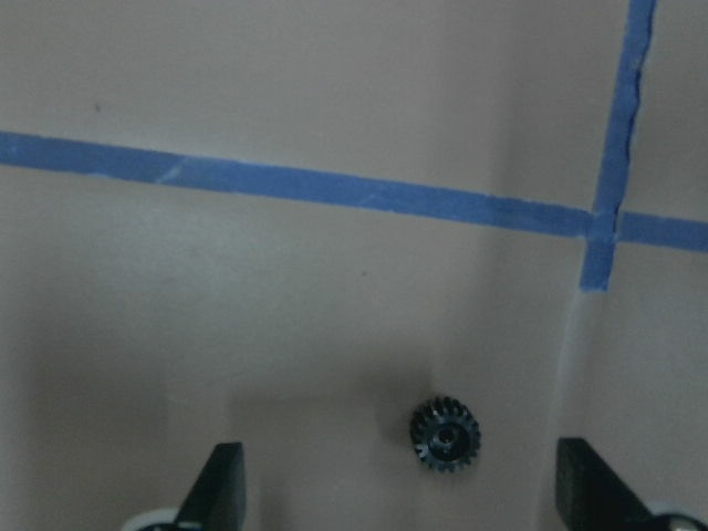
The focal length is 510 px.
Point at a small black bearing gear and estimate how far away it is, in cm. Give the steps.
Location: (446, 436)
Opposite edges: (428, 400), (462, 468)
Size in the image = √((462 − 428)² + (468 − 400)²) = 76 px
True size ≈ 2.4 cm
Depth = focal length × true size / size in the image = 510 × 2.4 / 76 = 16.1 cm
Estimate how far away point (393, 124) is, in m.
0.15
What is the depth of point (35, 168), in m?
0.14
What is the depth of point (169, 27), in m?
0.14
